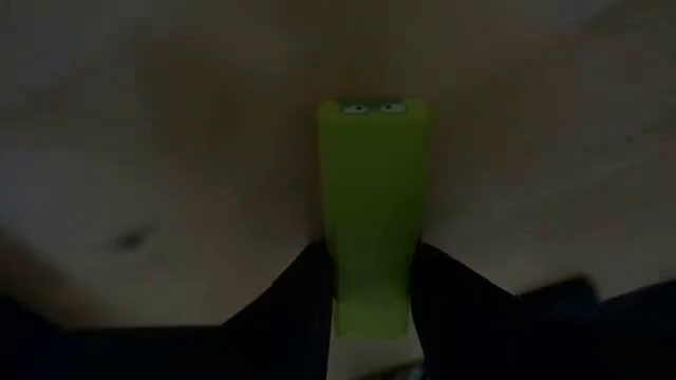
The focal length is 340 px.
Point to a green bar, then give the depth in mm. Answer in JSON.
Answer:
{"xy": [372, 211], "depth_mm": 81}

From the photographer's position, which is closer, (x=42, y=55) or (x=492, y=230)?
(x=42, y=55)

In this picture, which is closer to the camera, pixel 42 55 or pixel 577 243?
pixel 42 55

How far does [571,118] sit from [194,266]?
109 millimetres

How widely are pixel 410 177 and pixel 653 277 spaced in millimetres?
99

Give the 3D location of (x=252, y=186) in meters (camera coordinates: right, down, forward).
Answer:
(-0.022, -0.002, 0.088)

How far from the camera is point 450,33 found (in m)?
0.071

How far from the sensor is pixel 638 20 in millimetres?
71

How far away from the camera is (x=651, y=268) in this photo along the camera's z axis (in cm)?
10.9

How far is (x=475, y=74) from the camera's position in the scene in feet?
0.247

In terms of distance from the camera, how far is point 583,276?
11.0 cm

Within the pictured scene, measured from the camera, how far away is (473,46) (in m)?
0.072

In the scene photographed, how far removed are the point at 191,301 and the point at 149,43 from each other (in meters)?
0.078

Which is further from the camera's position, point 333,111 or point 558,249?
point 558,249

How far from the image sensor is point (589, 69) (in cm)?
7.5

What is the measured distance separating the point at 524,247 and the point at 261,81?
0.289ft

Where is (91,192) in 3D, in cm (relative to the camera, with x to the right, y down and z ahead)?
(-6.4, 0.0, 8.7)

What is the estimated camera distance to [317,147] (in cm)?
8.1
